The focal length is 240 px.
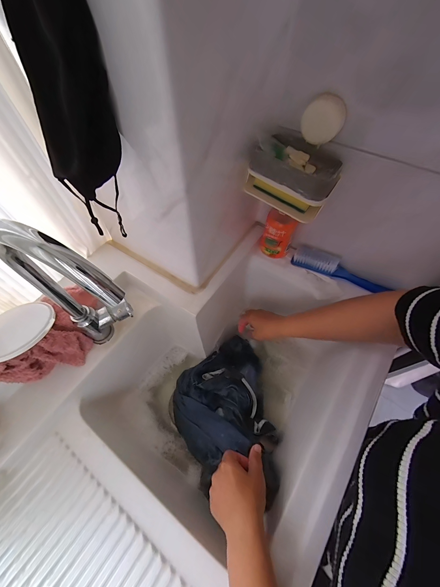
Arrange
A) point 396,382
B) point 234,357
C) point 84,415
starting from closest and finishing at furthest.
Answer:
point 84,415 < point 234,357 < point 396,382

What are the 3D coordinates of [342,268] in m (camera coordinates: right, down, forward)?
(0.251, -0.050, 0.506)

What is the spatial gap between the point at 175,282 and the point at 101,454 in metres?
0.321

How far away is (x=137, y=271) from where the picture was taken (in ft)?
1.658

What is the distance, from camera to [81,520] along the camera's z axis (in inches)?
12.66

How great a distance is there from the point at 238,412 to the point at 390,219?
442mm

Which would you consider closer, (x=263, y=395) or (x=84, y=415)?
(x=84, y=415)

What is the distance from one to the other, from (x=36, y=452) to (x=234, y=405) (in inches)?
13.82

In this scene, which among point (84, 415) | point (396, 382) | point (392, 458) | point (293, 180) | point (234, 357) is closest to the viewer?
point (392, 458)

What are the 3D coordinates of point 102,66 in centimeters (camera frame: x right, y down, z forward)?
(-11.4, -21.7, 23.0)

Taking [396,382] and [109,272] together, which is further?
[396,382]

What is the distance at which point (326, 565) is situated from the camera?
1.071 ft

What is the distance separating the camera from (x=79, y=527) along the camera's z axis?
31.7 centimetres

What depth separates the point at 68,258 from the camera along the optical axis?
0.199m

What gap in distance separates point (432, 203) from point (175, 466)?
633 mm

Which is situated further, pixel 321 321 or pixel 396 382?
pixel 396 382

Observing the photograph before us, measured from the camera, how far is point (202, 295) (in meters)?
0.468

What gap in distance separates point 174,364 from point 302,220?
0.438m

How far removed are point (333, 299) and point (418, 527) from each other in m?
0.335

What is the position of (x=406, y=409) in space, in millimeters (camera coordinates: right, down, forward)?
(850, 534, 1119)

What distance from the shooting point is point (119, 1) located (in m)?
0.187

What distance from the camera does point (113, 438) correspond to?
0.424 m

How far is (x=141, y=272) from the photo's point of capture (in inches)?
19.78
